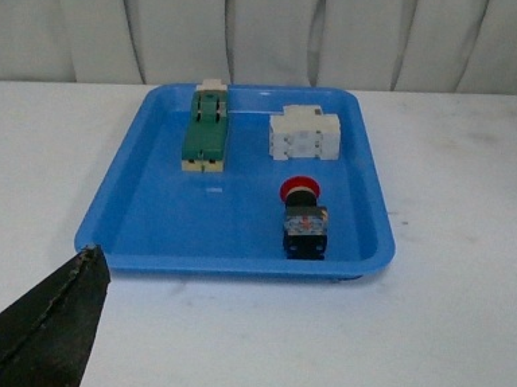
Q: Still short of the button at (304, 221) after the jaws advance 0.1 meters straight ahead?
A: yes
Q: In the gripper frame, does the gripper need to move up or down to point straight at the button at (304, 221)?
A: down
